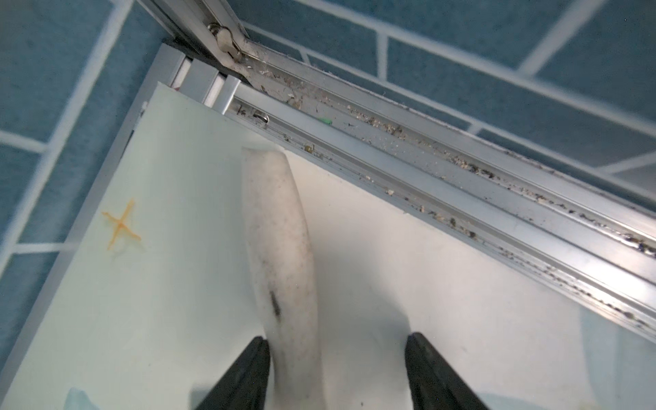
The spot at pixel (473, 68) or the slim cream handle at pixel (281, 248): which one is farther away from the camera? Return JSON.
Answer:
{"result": "spot at pixel (473, 68)"}
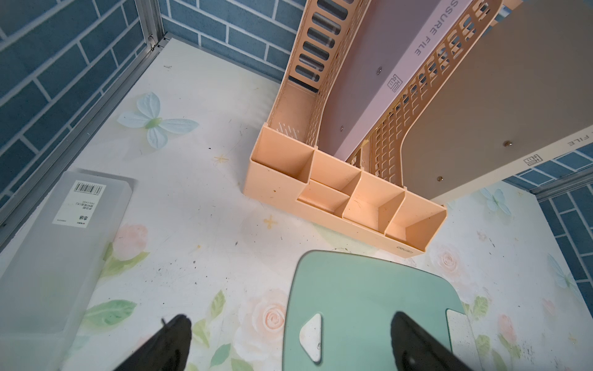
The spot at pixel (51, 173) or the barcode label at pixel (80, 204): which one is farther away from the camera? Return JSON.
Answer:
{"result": "spot at pixel (51, 173)"}
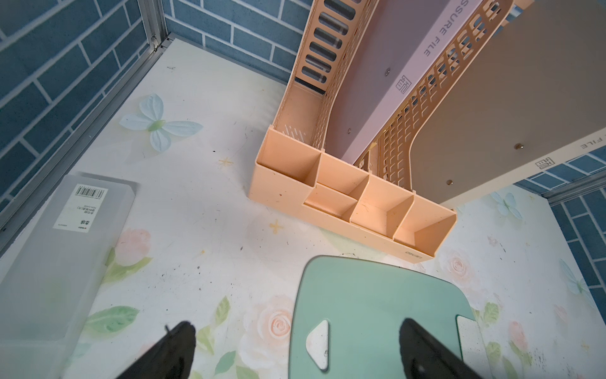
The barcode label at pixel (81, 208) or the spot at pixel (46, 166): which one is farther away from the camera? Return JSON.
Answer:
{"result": "spot at pixel (46, 166)"}
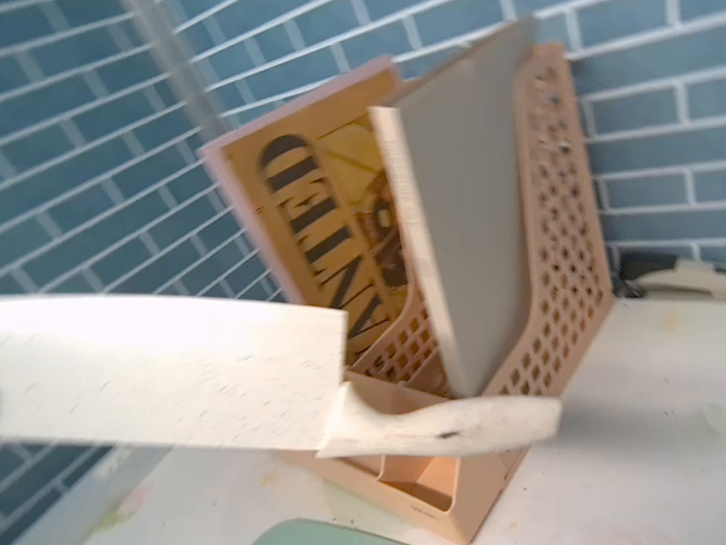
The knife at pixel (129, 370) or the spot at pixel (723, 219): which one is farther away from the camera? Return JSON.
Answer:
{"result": "spot at pixel (723, 219)"}
